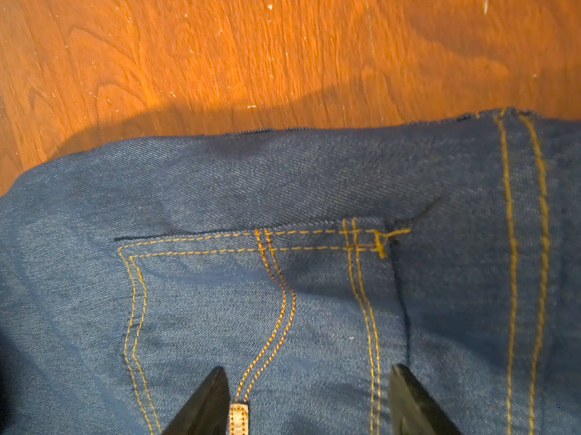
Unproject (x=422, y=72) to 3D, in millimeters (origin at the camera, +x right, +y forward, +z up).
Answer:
(49, 101, 50)

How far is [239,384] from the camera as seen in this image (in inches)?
5.52

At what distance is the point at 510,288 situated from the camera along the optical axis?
78mm

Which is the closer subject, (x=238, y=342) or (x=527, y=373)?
(x=527, y=373)

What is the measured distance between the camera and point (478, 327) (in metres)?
0.088

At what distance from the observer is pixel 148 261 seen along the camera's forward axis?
0.474 feet

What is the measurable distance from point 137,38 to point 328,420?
0.677ft

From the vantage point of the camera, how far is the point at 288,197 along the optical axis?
10.1 centimetres

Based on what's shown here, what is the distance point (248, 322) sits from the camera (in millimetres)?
131

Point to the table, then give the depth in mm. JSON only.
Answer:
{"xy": [270, 41], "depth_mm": 127}

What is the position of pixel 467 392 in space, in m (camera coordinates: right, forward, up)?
(0.064, 0.096, -0.059)

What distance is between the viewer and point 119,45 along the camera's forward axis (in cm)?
17.0

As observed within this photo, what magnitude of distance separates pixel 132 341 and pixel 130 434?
6.6 centimetres

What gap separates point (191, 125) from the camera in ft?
0.503

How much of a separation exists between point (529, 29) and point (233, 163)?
109mm

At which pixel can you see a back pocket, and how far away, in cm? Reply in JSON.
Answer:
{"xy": [205, 324], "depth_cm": 14.2}

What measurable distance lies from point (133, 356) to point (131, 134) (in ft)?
0.395

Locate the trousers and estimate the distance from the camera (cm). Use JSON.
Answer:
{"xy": [357, 184], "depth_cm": 8.9}

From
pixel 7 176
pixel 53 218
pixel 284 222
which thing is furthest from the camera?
pixel 7 176

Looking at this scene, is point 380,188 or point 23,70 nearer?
point 380,188
